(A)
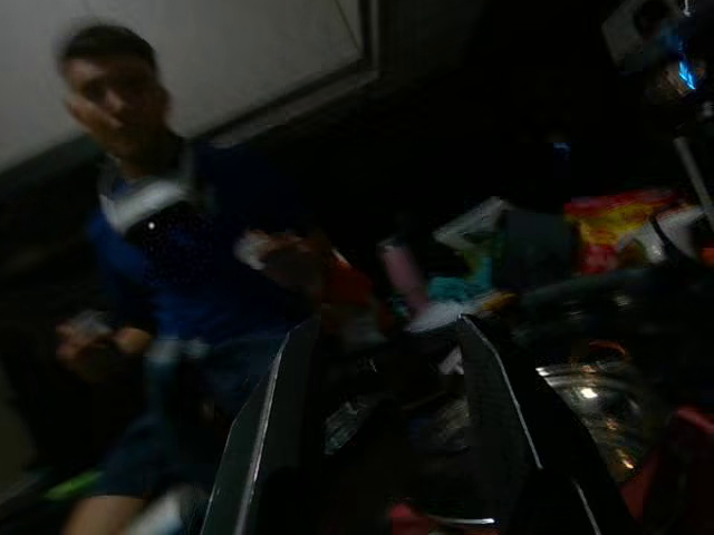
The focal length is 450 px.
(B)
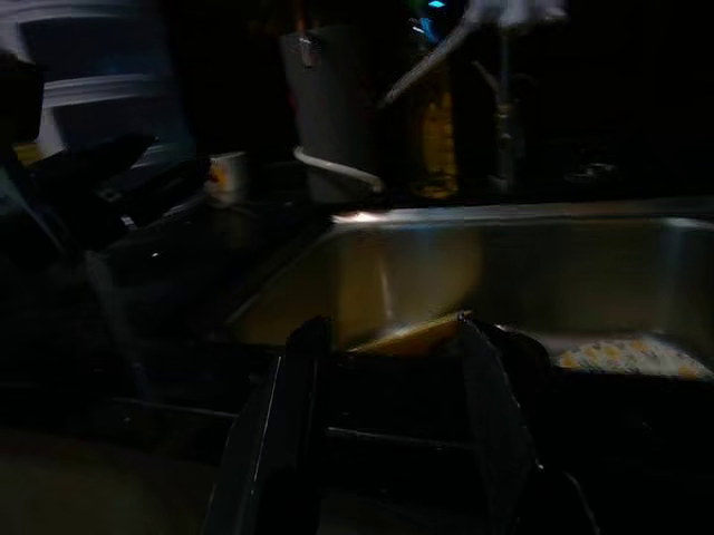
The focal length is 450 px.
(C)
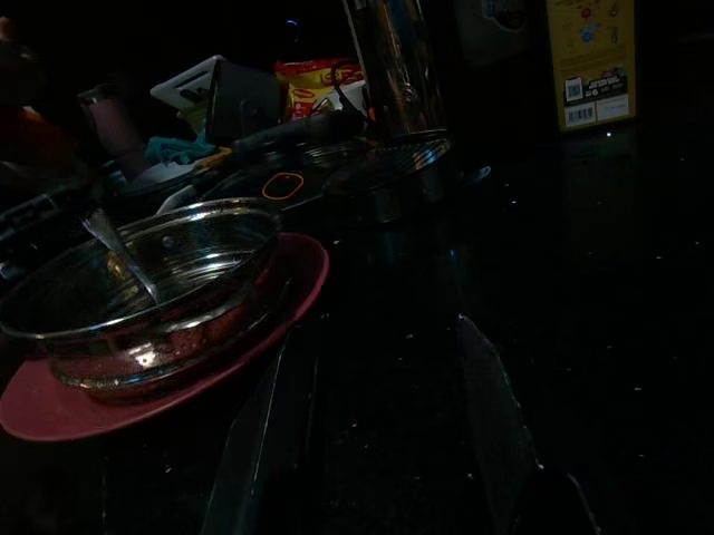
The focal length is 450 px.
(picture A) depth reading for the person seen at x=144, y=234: 87 centimetres
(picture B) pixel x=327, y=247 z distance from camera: 63 centimetres
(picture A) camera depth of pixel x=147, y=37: 85 centimetres
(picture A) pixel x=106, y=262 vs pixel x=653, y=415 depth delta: 66 centimetres
